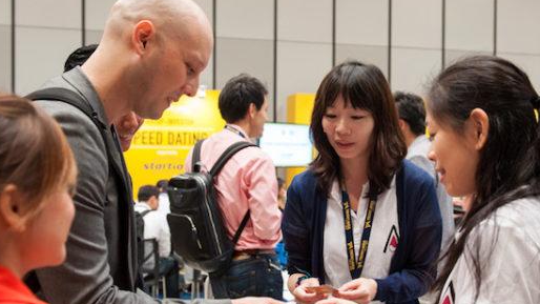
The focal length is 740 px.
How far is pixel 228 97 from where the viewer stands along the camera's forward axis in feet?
13.0

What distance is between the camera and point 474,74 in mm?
1494

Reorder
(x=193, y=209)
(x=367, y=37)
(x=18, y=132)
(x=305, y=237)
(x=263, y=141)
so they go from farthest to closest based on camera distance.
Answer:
(x=367, y=37)
(x=263, y=141)
(x=193, y=209)
(x=305, y=237)
(x=18, y=132)

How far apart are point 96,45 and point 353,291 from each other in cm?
116

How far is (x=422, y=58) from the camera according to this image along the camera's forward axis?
1202 centimetres

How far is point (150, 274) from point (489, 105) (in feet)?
18.5

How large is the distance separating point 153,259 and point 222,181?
339cm

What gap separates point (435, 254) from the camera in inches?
94.8

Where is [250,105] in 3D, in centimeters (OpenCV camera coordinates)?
(-10, -24, 391)

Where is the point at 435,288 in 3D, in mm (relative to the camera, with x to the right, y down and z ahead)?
(378, 312, 1667)

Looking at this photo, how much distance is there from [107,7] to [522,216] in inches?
399

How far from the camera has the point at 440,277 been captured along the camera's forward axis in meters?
1.57

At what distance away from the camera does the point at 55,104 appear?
150 cm

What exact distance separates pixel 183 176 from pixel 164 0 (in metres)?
1.86

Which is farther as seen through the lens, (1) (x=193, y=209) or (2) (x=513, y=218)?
(1) (x=193, y=209)

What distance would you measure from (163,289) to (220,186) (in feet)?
13.3

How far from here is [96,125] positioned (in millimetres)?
1538

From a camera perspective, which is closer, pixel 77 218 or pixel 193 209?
pixel 77 218

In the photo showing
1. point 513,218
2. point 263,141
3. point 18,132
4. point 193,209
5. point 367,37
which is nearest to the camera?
point 18,132

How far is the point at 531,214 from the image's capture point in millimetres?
1367

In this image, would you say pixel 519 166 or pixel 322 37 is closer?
pixel 519 166

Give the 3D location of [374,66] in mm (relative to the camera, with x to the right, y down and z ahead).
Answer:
(355, -289, 2511)

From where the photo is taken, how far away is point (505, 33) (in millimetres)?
12339
